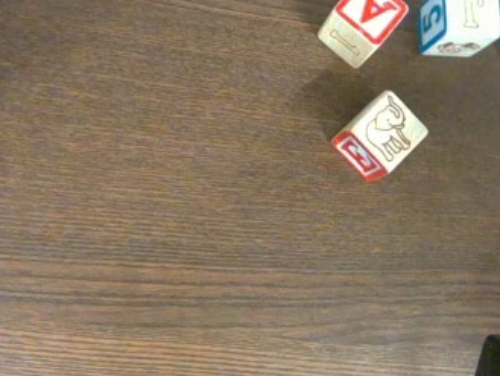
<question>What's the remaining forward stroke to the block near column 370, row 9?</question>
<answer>The block near column 370, row 9: 0.195 m.</answer>
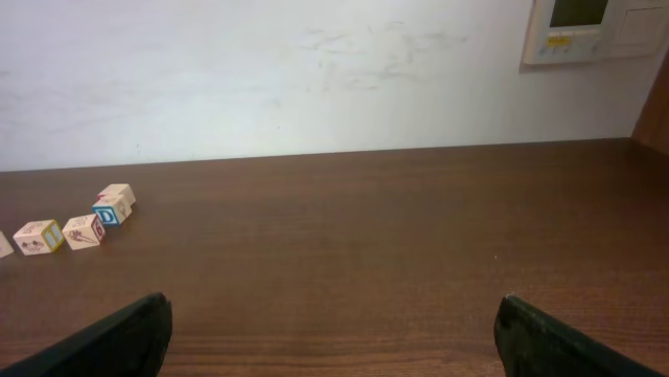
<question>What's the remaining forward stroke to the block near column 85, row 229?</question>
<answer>The block near column 85, row 229: 0.272 m.</answer>
